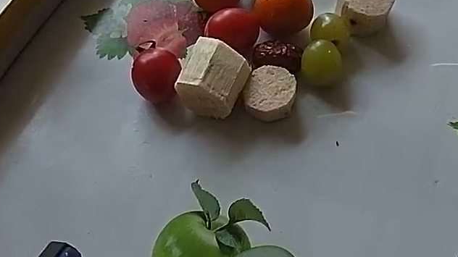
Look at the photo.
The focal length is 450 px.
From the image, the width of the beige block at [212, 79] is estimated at 34 mm.
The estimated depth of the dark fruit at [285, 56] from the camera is 256 mm.
